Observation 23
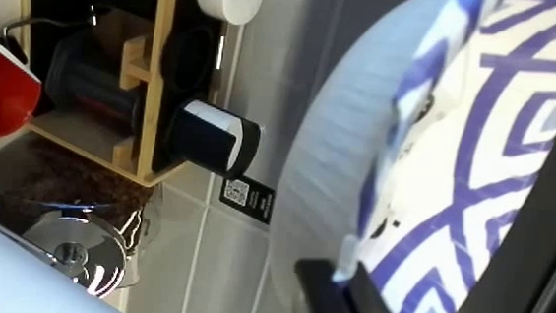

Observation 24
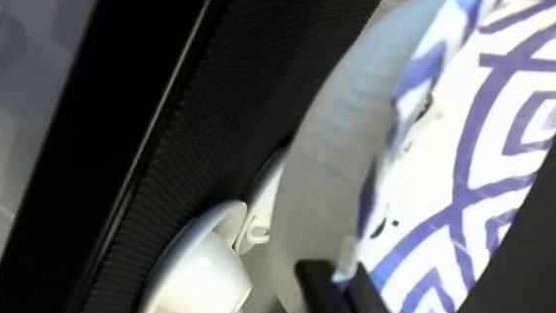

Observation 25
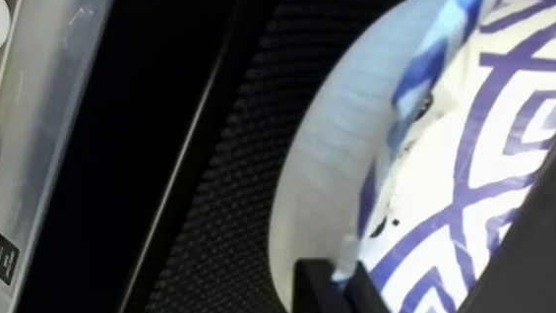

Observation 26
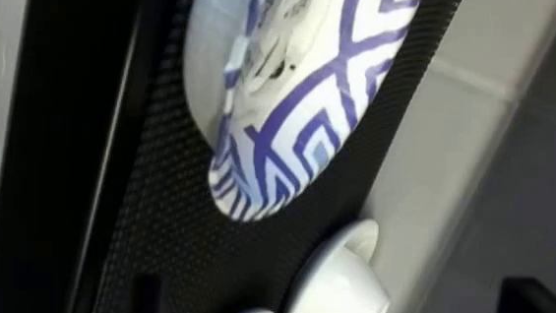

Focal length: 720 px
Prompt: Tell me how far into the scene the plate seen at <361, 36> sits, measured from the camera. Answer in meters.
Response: 0.318

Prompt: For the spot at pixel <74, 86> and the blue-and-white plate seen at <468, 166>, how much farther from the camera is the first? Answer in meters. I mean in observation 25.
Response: 0.459

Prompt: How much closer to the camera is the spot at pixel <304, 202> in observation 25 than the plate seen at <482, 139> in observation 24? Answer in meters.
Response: 0.079

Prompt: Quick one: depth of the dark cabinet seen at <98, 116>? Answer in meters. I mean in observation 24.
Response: 0.329

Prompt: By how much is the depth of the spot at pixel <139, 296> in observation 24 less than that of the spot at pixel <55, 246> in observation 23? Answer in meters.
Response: 0.344

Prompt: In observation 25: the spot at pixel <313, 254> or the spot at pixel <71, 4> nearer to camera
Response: spot at pixel <313, 254>

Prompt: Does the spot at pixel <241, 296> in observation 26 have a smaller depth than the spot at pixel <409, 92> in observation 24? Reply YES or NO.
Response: NO

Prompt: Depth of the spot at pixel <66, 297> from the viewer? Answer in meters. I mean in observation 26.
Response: 0.271

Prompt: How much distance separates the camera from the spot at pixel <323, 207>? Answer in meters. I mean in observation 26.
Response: 0.479

